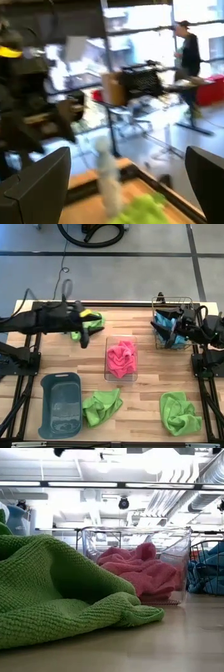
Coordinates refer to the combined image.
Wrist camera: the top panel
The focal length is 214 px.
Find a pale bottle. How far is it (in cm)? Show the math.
Position in the image: (108, 172)
Edge pixels: (97, 178), (119, 175)
Size in the image = √((119 − 97)² + (178 − 175)²) = 22 px
Actual size ≈ 6.2 cm
Distance from the camera = focal length × actual size ÷ size in the image = 214 × 6.2 ÷ 22 = 60.3 cm
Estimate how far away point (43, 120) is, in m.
0.33
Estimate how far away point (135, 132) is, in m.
3.82
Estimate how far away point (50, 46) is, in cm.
347.9
